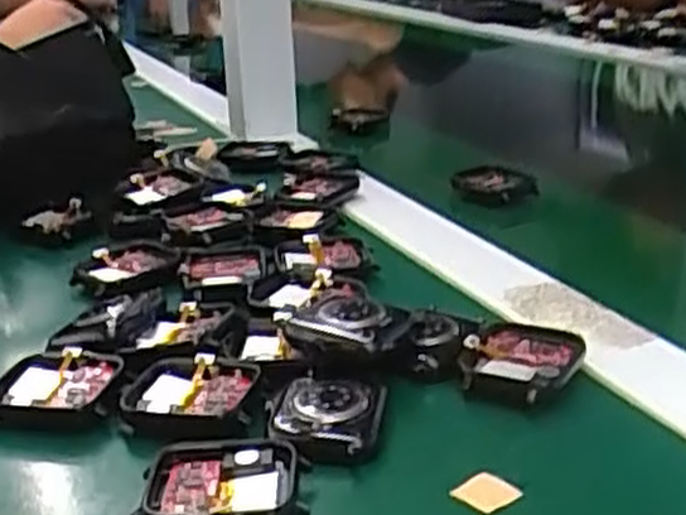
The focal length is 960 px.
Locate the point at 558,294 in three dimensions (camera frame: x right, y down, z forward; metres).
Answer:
(0.090, 0.016, 0.408)

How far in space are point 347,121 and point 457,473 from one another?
446 millimetres

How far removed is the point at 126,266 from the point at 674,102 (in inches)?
46.11

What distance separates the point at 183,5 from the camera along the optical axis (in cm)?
218.8

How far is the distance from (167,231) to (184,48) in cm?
71.1

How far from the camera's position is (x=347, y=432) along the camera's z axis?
29.9 cm

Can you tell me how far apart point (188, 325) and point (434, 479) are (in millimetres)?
128

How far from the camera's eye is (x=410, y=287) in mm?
425

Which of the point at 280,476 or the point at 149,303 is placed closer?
the point at 280,476

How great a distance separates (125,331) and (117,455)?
5.8 centimetres

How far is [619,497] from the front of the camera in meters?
0.28

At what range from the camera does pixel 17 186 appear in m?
0.51

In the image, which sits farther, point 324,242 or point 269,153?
point 269,153

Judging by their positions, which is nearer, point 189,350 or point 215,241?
point 189,350

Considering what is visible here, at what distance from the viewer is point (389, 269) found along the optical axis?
43.7cm

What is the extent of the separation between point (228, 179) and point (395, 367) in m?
0.26

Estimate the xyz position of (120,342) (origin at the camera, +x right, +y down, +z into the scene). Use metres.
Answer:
(-0.084, 0.032, 0.361)

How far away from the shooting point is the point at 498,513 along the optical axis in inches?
10.63

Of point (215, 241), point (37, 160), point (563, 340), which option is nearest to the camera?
point (563, 340)

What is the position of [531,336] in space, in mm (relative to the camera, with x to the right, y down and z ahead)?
(69, 29, 356)

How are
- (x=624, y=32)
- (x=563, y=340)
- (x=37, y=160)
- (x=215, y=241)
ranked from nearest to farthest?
(x=563, y=340) → (x=215, y=241) → (x=37, y=160) → (x=624, y=32)

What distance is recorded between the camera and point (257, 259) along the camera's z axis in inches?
17.45

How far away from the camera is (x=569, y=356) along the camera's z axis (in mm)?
336
